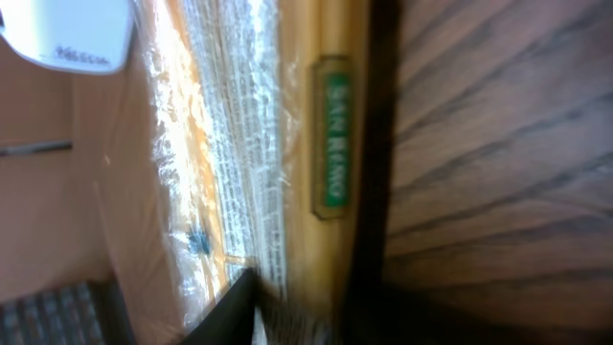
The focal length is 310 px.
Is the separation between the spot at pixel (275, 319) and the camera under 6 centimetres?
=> No
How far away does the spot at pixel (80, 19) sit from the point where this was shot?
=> 18.7 centimetres
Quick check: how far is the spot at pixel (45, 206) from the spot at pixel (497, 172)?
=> 98.9 centimetres
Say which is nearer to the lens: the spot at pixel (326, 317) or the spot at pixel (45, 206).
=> The spot at pixel (326, 317)
